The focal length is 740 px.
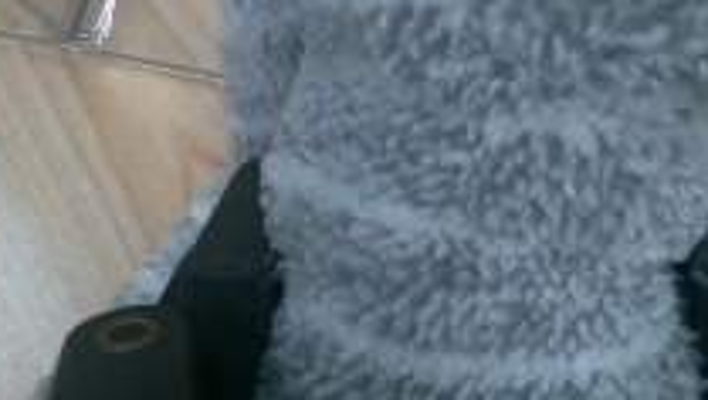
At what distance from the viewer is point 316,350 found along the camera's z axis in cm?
7.3

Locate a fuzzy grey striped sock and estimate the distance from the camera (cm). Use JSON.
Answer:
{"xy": [513, 127], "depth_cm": 6.7}

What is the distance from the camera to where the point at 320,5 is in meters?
0.074

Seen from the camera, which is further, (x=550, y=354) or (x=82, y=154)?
(x=82, y=154)

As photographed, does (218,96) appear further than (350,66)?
Yes

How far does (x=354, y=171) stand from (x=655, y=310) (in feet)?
0.107

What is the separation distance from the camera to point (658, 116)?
2.61 inches

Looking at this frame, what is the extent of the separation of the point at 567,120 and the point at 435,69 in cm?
1.3

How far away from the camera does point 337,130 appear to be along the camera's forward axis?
0.246 feet

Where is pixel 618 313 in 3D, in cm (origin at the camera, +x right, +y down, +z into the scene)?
(2.5, 1.1, 6.9)

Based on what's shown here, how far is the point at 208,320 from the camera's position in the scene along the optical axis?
0.246ft

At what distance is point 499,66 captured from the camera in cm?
6.6

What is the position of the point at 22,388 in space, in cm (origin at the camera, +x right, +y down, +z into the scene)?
(-5.5, 3.1, 12.7)

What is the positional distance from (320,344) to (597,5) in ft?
0.135

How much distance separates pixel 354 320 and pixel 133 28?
88 millimetres

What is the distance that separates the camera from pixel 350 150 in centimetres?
7.4

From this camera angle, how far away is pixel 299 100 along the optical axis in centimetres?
7.9
